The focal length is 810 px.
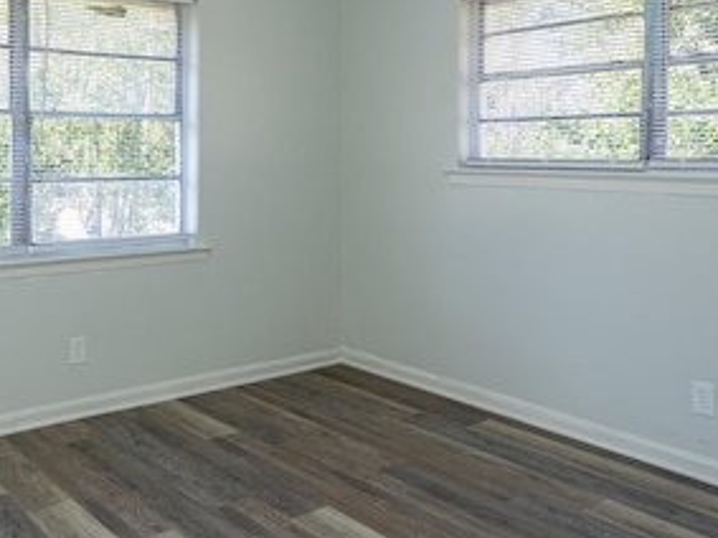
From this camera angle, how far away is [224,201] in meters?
4.34

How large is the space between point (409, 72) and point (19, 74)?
2085 mm

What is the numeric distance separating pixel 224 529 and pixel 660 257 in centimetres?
208

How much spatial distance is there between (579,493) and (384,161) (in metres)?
2.05

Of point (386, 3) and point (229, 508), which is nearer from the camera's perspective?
point (229, 508)

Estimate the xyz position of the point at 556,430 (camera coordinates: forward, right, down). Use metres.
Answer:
(4.04, 0.87, 0.72)

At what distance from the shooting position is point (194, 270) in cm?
425

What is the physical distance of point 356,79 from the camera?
4.73 meters

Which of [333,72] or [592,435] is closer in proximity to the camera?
[592,435]

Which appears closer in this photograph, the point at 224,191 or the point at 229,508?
the point at 229,508

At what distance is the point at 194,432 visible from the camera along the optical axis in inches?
148

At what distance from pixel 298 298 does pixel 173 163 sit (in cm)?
114

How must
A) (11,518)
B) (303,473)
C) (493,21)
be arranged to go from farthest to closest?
1. (493,21)
2. (303,473)
3. (11,518)

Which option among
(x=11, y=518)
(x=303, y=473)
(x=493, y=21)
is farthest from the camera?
(x=493, y=21)

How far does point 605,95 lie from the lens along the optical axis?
3.77 metres

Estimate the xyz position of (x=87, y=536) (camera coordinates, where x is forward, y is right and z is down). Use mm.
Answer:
(2740, -926, 900)

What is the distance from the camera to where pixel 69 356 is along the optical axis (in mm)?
3797

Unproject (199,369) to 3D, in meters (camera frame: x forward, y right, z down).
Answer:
(4.34, -0.87, 0.53)

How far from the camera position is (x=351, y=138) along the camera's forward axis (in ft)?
15.8

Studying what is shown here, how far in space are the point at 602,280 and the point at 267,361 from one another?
187 centimetres

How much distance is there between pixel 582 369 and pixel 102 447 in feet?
7.11

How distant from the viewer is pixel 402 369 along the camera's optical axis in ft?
15.5

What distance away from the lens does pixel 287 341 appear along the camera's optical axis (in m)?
4.79
